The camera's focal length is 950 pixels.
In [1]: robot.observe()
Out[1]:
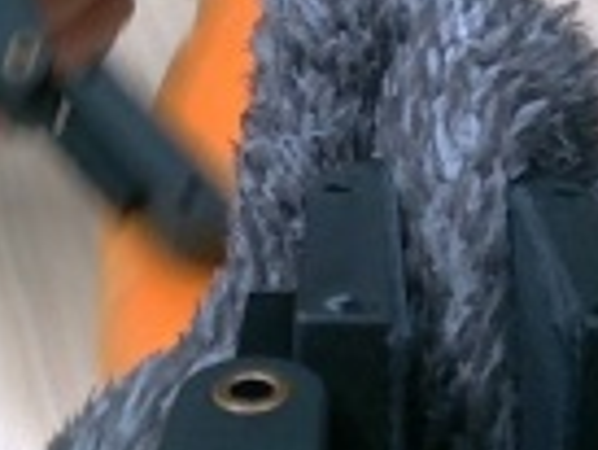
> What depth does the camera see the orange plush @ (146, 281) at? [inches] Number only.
5.8
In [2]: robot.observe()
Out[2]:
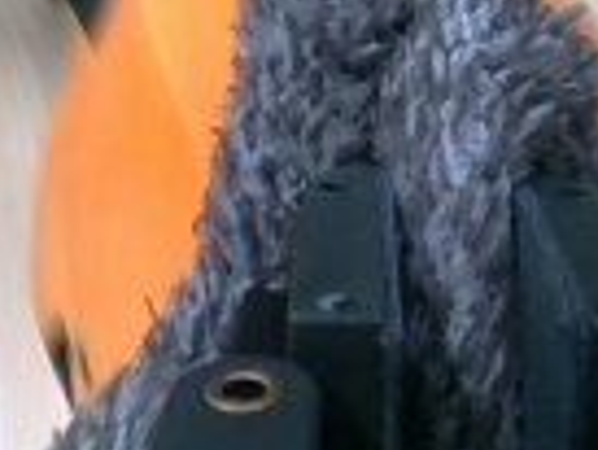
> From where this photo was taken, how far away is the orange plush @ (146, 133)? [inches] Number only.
5.8
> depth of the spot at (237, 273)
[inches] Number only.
3.7
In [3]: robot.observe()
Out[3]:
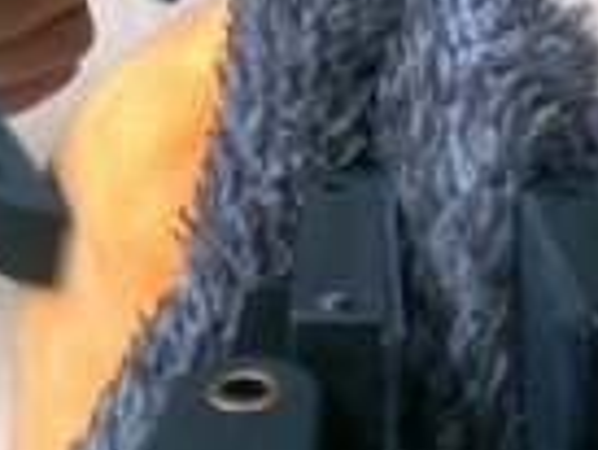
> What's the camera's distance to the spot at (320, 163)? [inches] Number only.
3.8
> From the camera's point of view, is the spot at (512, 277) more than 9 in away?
no
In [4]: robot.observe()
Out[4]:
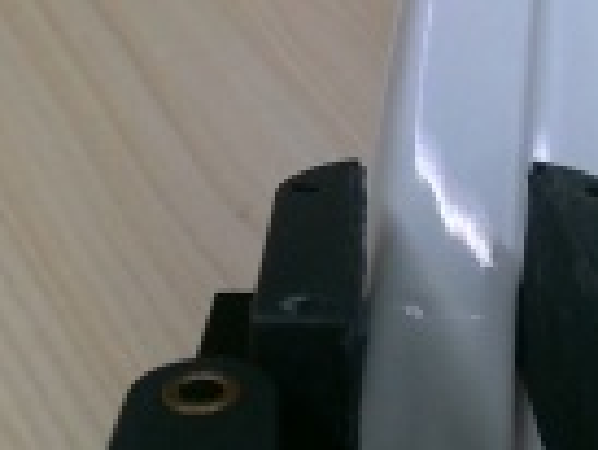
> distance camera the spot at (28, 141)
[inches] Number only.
10.5
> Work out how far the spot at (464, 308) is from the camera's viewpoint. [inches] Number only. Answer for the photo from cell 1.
3.4
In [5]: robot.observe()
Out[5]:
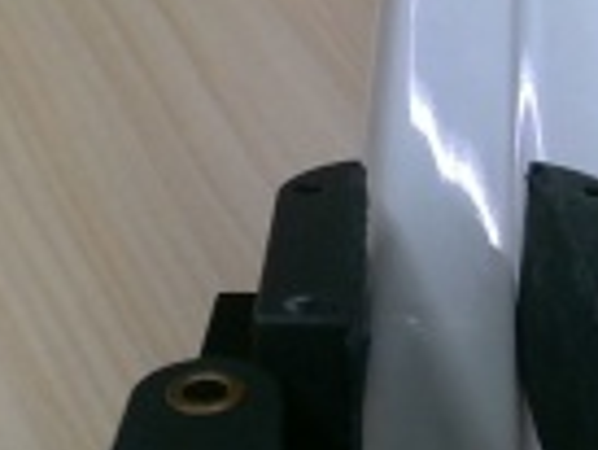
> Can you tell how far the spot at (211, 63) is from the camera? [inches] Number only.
11.1
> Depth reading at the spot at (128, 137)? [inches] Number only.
10.5
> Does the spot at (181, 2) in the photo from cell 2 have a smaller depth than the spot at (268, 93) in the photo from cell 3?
no
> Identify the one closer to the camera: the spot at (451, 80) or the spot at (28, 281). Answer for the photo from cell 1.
spot at (451, 80)
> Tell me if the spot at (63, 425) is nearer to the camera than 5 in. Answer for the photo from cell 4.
no
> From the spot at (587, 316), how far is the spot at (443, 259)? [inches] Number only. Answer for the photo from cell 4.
1.2
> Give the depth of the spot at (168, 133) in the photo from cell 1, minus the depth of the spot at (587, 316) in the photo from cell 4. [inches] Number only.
3.0
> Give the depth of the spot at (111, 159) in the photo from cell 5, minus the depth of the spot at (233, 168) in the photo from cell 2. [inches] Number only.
6.6
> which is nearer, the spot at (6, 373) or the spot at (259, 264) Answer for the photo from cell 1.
spot at (259, 264)
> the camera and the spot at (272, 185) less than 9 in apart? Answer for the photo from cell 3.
yes
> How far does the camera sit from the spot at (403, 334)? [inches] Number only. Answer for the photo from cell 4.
4.0
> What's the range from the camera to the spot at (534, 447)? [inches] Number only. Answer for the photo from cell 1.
3.1
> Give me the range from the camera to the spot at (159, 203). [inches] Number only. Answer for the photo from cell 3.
5.3
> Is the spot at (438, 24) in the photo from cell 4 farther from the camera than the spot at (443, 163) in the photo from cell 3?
yes
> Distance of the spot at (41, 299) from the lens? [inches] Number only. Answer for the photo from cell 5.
9.6
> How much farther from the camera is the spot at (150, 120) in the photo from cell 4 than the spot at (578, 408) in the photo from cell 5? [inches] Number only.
7.7
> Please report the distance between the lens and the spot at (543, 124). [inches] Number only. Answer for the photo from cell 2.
3.5
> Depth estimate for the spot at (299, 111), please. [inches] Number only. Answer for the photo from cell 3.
3.8
